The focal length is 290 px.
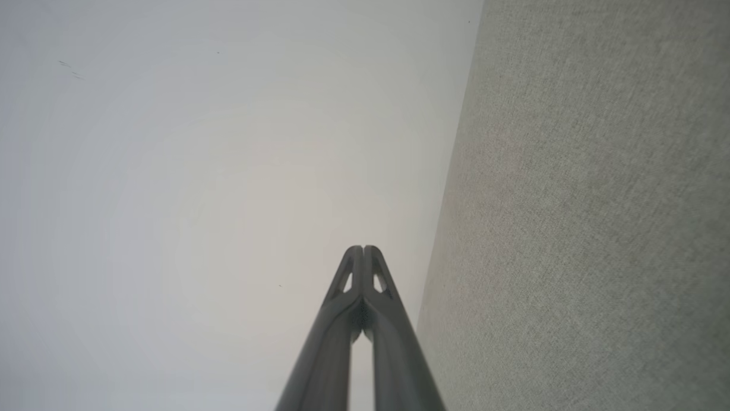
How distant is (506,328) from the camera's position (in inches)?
9.28

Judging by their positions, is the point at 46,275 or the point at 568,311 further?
the point at 46,275

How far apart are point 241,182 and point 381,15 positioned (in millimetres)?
404

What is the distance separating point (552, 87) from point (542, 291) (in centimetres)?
13.0

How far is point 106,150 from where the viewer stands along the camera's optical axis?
0.55m

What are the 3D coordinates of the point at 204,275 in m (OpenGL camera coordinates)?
(-0.396, -0.172, -0.723)

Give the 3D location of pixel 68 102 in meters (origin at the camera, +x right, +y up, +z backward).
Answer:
(-0.532, 0.185, -0.497)

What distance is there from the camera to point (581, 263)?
16.2cm

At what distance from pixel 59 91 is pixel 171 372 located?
0.83 metres

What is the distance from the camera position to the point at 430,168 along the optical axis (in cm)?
60.7

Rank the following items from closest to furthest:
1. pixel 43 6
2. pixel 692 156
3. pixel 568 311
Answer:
pixel 692 156, pixel 568 311, pixel 43 6

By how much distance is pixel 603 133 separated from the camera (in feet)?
0.48

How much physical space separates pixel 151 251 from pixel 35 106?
355mm

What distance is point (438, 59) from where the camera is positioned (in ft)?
1.64

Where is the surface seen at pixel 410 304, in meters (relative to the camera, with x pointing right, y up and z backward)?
(0.125, -0.270, -0.813)

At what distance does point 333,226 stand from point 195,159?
1.033ft

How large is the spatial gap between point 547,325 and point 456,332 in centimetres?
16.8

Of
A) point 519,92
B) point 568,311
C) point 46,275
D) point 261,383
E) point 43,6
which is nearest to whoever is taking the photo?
point 568,311

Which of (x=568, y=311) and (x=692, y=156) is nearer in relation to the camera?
(x=692, y=156)

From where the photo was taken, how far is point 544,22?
191 mm

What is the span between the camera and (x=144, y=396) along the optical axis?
92.9 cm

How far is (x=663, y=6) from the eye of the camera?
11.4 cm

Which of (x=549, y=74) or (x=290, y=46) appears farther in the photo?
(x=290, y=46)
